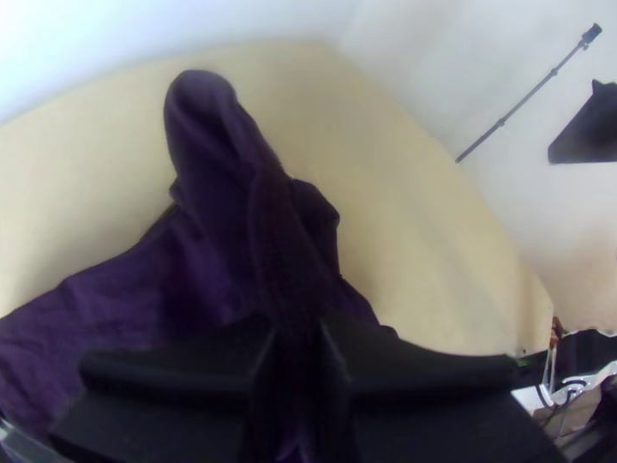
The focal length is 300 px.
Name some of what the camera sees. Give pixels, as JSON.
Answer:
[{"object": "slim dark pole", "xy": [523, 101]}]

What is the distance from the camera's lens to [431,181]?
16.75 inches

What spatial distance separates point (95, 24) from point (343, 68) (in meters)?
0.431

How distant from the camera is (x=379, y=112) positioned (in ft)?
1.501

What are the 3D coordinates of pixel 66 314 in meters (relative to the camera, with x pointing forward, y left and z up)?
(0.155, 0.176, -0.060)

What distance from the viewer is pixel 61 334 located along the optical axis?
0.148 meters

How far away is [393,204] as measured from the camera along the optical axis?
1.172 feet

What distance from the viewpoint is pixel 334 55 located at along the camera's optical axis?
51.2 centimetres

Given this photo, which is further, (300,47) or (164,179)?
(300,47)

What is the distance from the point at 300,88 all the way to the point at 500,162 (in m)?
1.105

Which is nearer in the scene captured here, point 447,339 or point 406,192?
point 447,339

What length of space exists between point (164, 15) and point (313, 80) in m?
0.266

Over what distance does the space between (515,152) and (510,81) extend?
34.9 cm

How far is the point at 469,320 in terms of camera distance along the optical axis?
1.068ft

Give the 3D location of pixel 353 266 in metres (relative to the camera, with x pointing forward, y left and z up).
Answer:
(0.286, -0.044, -0.034)

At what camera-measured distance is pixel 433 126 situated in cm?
133.1

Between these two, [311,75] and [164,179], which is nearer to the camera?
[164,179]

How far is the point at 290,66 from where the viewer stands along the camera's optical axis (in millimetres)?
421
